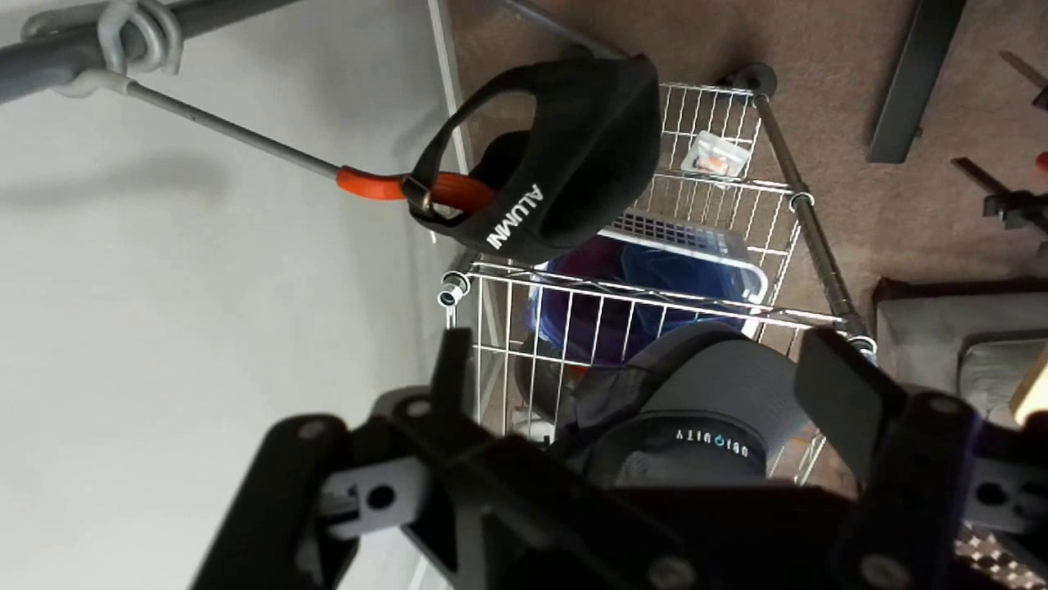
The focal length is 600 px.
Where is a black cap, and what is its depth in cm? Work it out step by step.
Pixel: (566, 170)
Edges: (484, 86), (607, 223)
Span in the image = √((607 - 484)² + (223 - 86)²) = 184 px
Real span ≈ 11.9 cm
Depth = focal length × real span / span in the image = 600 × 11.9 / 184 = 38.8 cm
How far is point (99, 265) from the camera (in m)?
0.579
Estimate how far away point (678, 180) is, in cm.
131.5
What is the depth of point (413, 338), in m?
1.269
